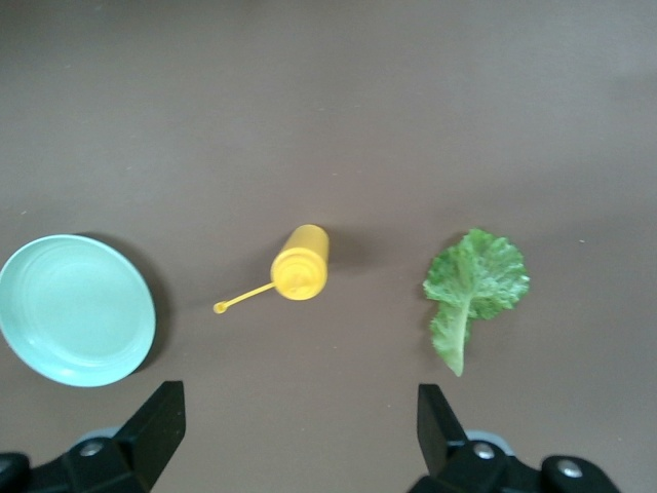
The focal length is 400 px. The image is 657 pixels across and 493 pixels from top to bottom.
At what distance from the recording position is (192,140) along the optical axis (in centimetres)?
46.1

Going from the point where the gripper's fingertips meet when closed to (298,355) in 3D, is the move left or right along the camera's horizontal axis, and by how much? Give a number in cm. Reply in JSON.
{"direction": "left", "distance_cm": 3.2}

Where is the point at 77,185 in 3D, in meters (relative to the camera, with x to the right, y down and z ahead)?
(-0.308, -0.076, 0.477)

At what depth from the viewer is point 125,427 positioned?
11.6 cm

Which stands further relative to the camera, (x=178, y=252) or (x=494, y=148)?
(x=178, y=252)

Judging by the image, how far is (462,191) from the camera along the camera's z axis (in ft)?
1.525

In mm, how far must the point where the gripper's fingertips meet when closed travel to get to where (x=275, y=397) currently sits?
399

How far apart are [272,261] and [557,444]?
456mm

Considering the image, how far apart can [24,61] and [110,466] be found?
53.1 centimetres

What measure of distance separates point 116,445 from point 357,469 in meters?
0.519

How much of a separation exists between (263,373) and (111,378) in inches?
7.66

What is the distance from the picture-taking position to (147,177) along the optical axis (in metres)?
0.473

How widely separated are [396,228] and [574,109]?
0.237m

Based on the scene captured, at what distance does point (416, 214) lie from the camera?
1.550 ft

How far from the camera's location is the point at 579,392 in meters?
0.515

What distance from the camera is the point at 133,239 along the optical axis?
1.608 ft

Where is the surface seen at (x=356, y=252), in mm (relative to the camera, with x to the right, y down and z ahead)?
(31, 5, 485)

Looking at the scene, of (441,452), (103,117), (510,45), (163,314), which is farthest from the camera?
(163,314)

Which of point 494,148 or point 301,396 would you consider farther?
point 301,396

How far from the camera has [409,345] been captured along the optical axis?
0.509m

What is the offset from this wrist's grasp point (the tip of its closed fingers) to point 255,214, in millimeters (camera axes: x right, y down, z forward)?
(-81, -101, 315)

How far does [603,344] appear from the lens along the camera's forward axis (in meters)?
0.500

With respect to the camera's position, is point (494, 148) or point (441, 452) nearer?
point (441, 452)

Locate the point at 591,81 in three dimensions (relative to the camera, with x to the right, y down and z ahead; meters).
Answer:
(0.287, -0.184, 0.434)

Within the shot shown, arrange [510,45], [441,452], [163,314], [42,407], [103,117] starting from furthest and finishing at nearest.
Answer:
[42,407], [163,314], [103,117], [510,45], [441,452]

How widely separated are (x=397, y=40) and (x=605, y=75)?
0.231 metres

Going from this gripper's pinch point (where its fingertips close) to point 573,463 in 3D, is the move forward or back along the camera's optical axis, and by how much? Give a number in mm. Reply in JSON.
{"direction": "back", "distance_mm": 68}
